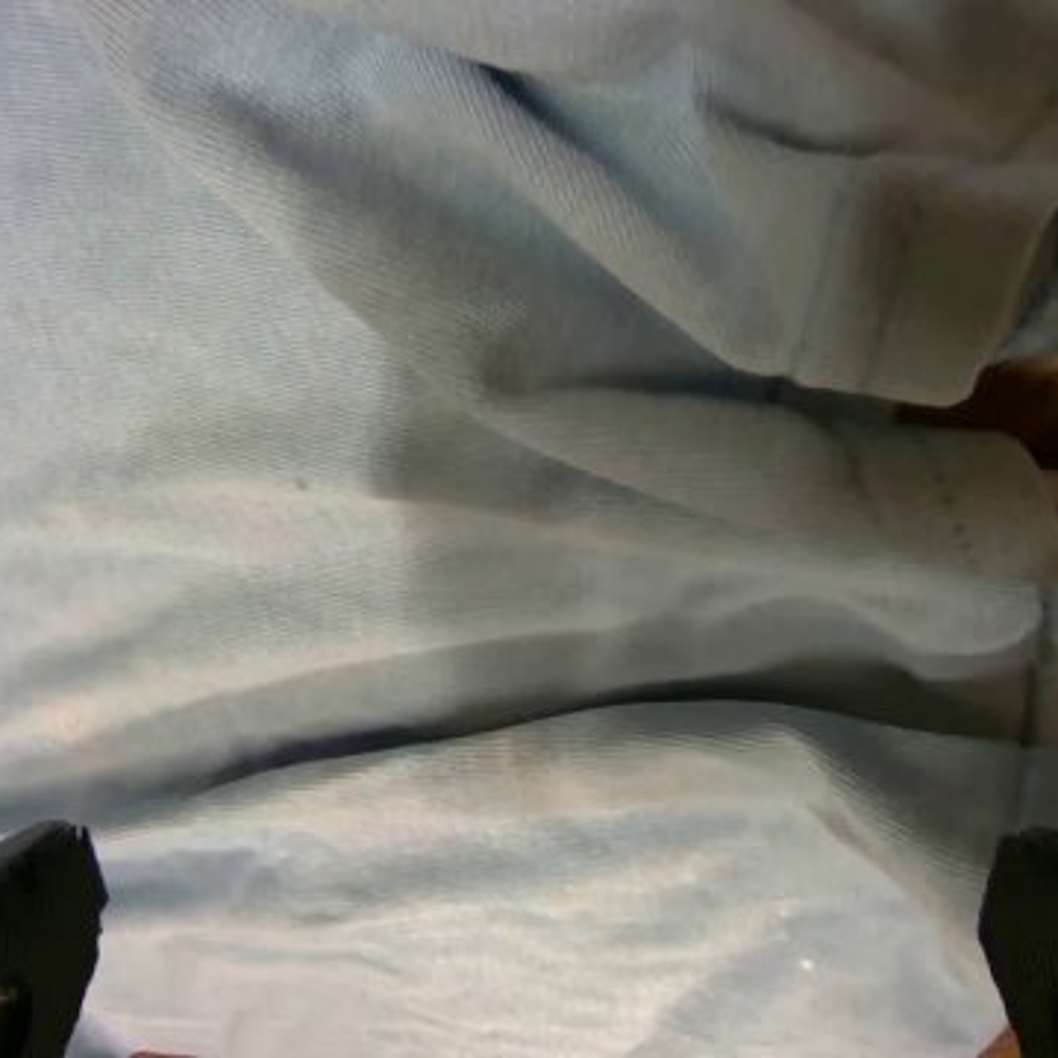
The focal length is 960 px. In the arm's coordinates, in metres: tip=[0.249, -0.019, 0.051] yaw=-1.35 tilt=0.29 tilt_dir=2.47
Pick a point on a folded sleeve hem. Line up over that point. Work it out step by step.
Folded sleeve hem: pixel (933, 295)
Spot straight below the gripper: (623, 569)
Offset right in the picture ~ 0.033 m
Offset up in the picture ~ 0.046 m
Picture right, in the arm's axes = (cos(yaw), sin(yaw)) = (cos(-1.35), sin(-1.35)) = (0.219, -0.976)
Picture up, in the arm's axes = (-sin(yaw), cos(yaw)) = (0.976, 0.219)
Move = offset right * picture right + offset up * picture up = 0.033 * (0.219, -0.976) + 0.046 * (0.976, 0.219) = (0.052, -0.022) m
Target = tip + move = (0.249, -0.019) + (0.052, -0.022) = (0.301, -0.041) m
Length of the move = sqrt(0.052**2 + (-0.022)**2) = 0.056 m
Already lined up (within 0.02 m)? 0.056 >= 0.02, so no
